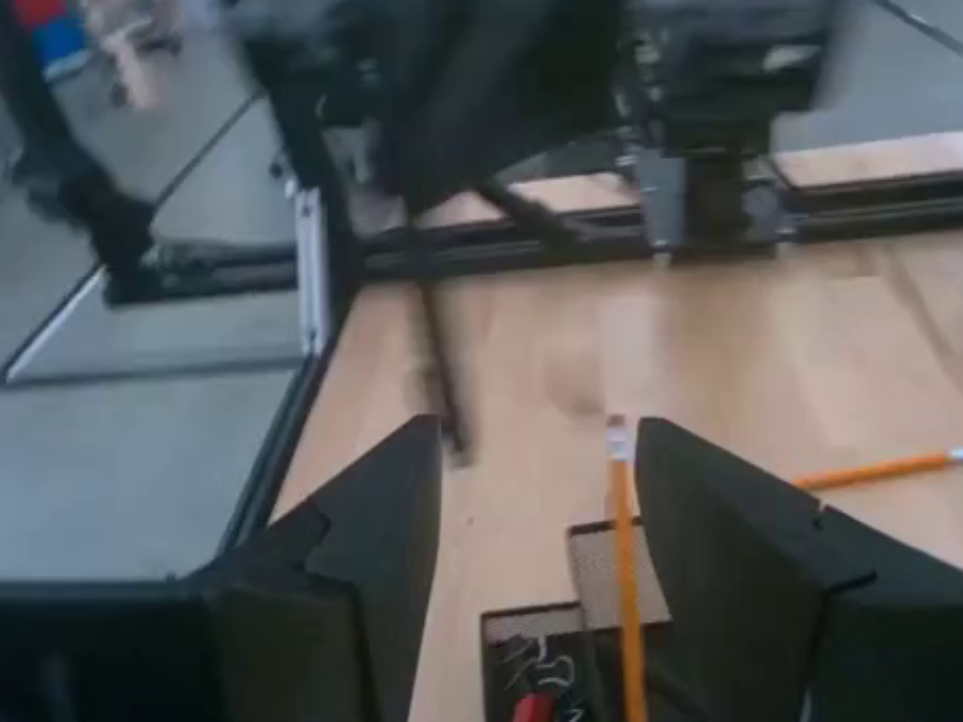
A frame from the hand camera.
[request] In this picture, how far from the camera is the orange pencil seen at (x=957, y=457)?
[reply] about 0.41 metres
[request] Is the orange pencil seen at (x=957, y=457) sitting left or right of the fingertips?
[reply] right
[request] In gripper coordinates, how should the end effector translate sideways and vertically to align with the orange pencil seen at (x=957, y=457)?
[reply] right: 0.29 metres, then down: 0.15 metres
